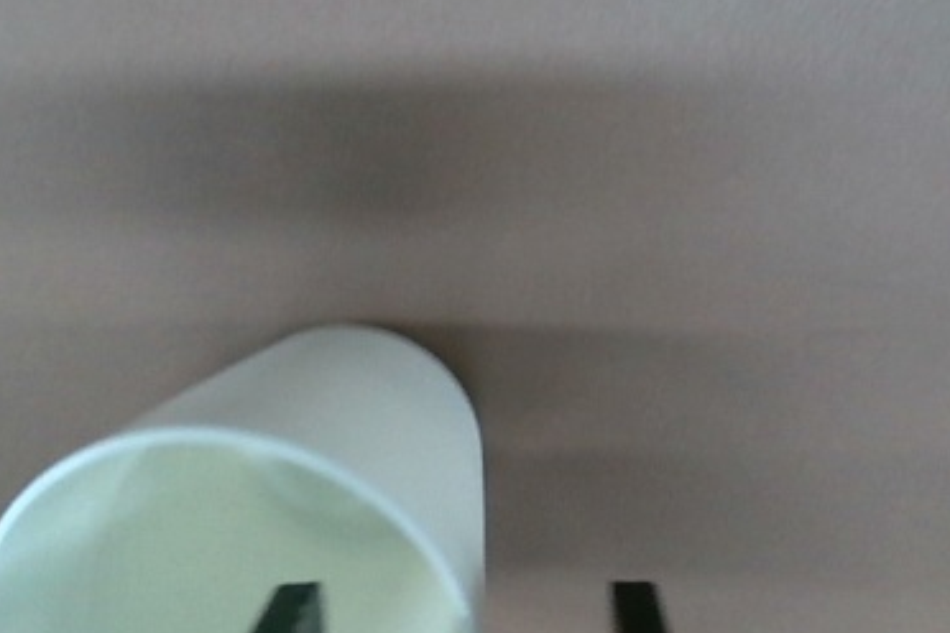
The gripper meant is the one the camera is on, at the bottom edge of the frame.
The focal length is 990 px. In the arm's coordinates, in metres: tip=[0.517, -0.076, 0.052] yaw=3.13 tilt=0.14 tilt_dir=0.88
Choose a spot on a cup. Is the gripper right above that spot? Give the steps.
Cup: pixel (323, 463)
Where the gripper would land: (464, 628)
Offset right in the picture ≈ -0.016 m
Offset up in the picture ≈ 0.037 m
Picture right, in the arm's axes = (cos(yaw), sin(yaw)) = (cos(3.13), sin(3.13)) = (-1.000, 0.012)
Picture up, in the arm's axes = (-sin(yaw), cos(yaw)) = (-0.012, -1.000)
Move = offset right × picture right + offset up × picture up = -0.016 × (-1.000, 0.012) + 0.037 × (-0.012, -1.000) = (0.016, -0.037) m
Target = tip + move = (0.517, -0.076) + (0.016, -0.037) = (0.533, -0.113) m
Distance to move = √(0.016² + (-0.037)²) = 0.040 m
Lined up (within 0.02 m)? 0.040 ≥ 0.02, so no
